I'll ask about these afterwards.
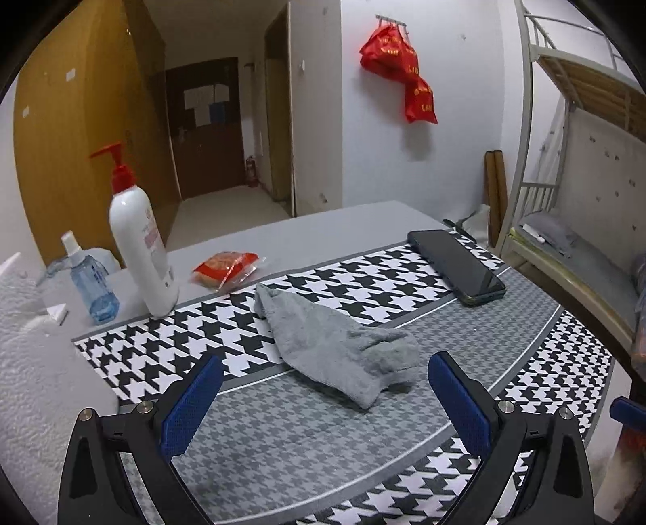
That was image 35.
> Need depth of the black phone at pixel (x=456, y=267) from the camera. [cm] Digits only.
29.3
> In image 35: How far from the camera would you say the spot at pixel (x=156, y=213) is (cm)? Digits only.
183.0
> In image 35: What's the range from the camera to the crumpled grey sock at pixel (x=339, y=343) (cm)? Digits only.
20.6
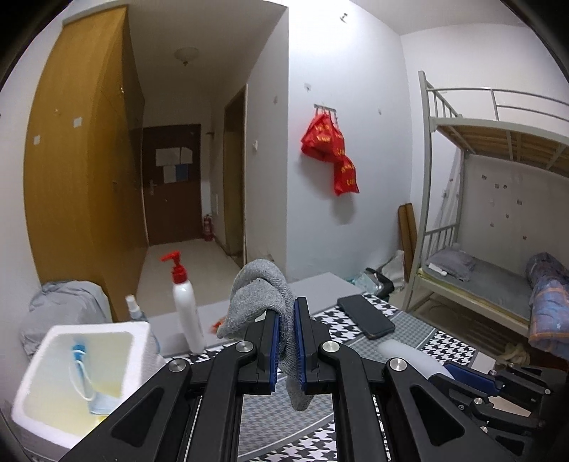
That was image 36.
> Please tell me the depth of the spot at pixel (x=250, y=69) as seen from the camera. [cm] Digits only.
162.9
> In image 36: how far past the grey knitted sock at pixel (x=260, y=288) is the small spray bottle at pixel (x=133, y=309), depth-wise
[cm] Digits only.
19.5
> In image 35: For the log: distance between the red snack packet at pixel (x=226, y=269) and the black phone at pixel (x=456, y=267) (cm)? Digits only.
28.9
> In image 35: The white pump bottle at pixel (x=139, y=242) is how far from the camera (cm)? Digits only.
19.4
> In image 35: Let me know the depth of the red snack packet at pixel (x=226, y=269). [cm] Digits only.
27.8
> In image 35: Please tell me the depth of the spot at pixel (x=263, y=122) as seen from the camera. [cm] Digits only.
240.1
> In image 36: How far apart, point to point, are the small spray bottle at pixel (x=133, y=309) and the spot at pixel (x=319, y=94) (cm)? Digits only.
164.7
